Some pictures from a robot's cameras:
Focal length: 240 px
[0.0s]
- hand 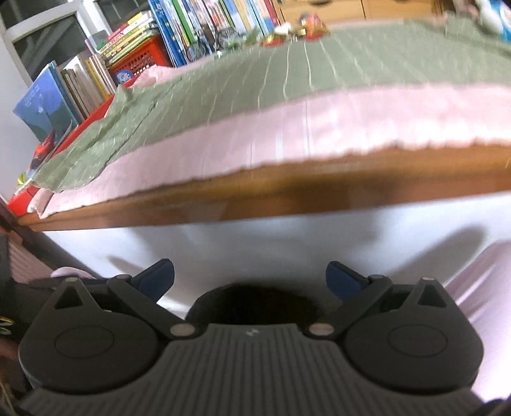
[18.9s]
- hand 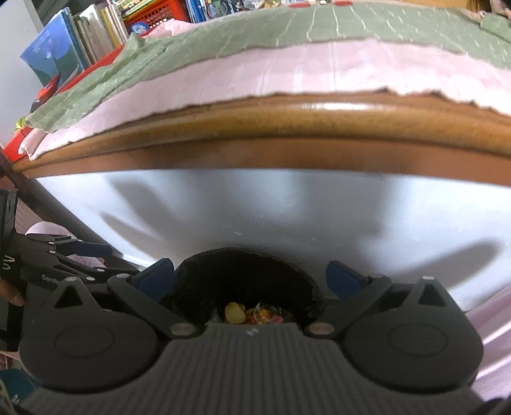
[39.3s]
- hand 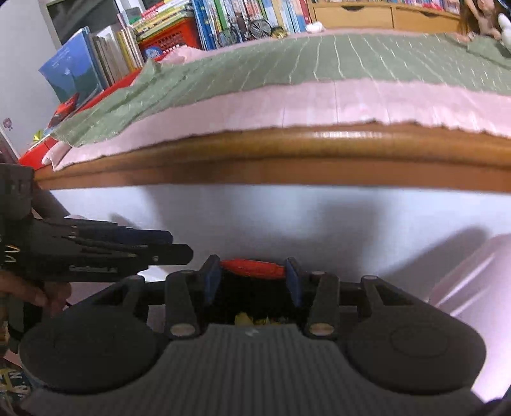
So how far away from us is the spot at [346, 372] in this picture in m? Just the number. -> 0.039
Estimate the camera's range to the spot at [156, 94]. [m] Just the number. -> 0.356
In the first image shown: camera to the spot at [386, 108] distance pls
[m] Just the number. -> 0.154
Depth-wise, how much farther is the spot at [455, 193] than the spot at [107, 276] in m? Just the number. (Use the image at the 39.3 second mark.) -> 0.051
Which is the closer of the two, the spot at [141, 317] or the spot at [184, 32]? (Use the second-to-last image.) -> spot at [141, 317]
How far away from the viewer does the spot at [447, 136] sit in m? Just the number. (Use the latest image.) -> 0.126
